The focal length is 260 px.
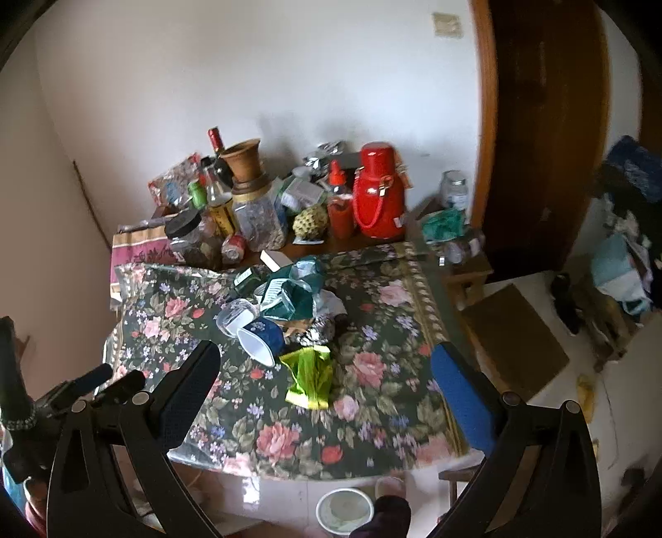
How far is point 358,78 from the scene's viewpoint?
548mm

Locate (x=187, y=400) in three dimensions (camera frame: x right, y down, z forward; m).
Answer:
(-0.049, 0.046, 0.074)

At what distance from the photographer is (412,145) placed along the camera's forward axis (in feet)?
2.282

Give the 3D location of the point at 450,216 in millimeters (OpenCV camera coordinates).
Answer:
(388, -177, 699)

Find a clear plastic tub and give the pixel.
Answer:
(236, 316)

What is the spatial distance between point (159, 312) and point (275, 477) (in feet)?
1.424

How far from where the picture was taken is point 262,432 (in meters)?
0.298

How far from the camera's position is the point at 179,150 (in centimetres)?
65.7

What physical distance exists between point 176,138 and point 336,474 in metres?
0.918

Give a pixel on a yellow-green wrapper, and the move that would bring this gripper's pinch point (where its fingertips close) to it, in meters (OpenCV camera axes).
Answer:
(310, 378), offset (-0.018, 0.107, 0.198)

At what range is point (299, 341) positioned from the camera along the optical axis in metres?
0.369

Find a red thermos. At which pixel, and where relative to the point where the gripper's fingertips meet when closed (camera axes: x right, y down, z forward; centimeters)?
(376,190), offset (9.4, -18.7, 30.9)

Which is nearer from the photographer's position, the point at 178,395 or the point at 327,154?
the point at 178,395

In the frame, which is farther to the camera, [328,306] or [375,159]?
[375,159]

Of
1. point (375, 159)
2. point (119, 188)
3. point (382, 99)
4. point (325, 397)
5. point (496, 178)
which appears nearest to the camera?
point (325, 397)

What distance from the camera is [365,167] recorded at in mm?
433

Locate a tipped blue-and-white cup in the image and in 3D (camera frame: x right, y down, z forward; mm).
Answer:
(260, 335), at (-88, 85, 340)

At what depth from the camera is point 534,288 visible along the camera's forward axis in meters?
1.089

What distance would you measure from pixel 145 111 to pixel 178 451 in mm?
904

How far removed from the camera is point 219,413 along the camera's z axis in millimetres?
325

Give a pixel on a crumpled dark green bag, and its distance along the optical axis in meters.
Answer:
(289, 296), 0.347 meters

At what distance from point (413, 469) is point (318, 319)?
0.817ft

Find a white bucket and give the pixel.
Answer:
(342, 509)
